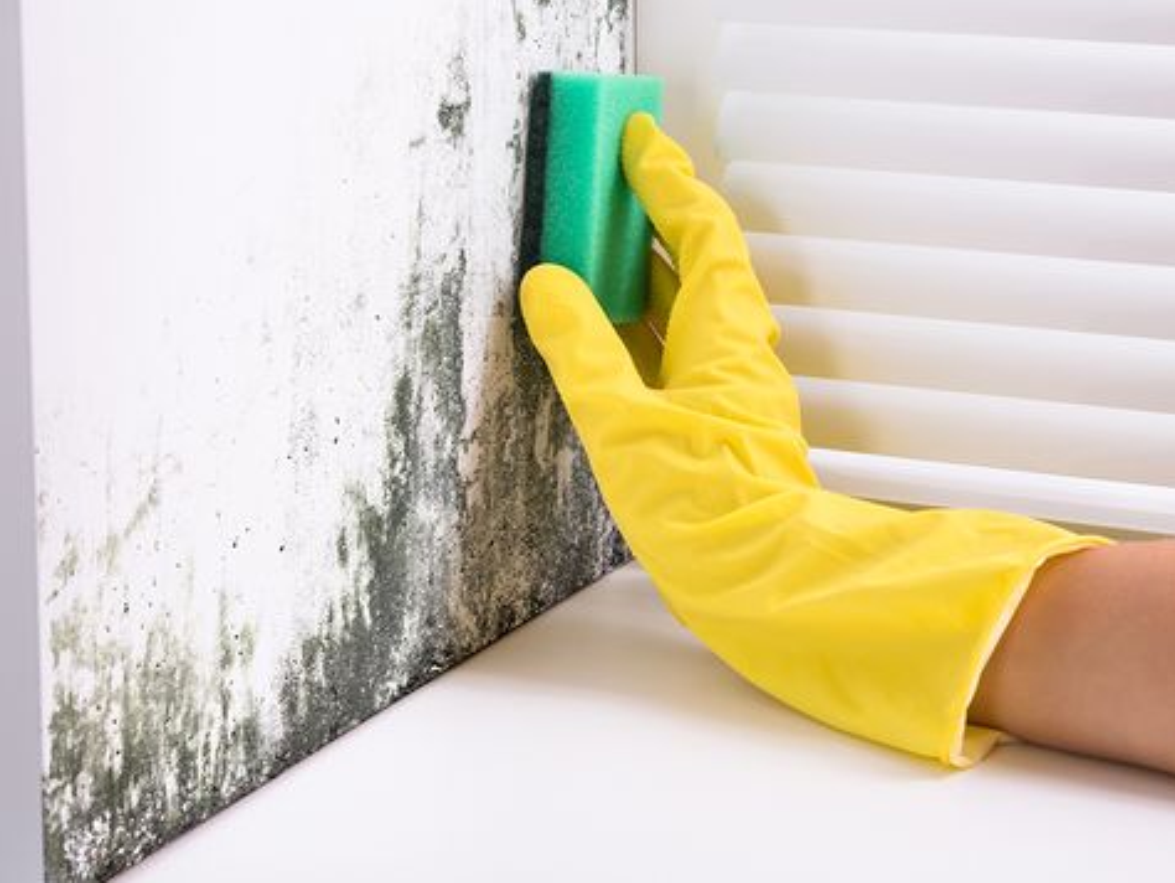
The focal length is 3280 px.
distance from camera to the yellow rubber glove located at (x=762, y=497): 1.19 m
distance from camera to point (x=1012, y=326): 1.30 m
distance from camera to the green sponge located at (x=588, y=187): 1.25 m
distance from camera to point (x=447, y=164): 1.18 m
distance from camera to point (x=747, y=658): 1.18 m
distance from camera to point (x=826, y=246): 1.32 m
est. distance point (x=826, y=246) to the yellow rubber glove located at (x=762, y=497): 0.16 m
